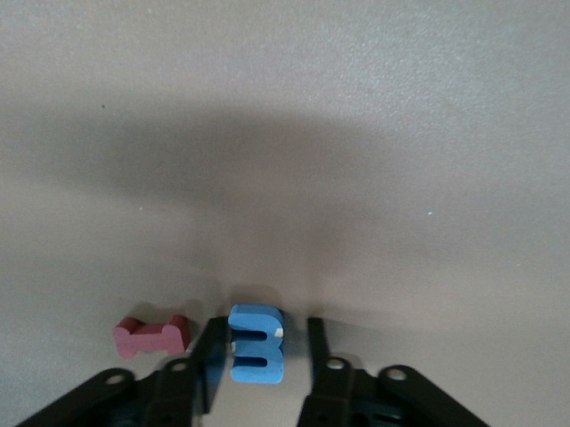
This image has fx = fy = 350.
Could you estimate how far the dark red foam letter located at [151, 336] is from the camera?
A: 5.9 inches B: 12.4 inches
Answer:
A: 5.9 inches
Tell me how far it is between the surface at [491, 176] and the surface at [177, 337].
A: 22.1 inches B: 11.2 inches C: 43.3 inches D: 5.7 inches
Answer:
D: 5.7 inches
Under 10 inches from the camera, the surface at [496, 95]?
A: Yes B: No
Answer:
A: Yes
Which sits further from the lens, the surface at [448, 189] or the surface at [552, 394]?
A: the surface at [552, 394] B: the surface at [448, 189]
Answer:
A: the surface at [552, 394]
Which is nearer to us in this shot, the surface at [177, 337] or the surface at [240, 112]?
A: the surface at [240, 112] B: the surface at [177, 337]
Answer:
A: the surface at [240, 112]
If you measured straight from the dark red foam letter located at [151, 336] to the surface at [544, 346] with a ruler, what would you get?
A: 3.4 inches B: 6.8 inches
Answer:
B: 6.8 inches
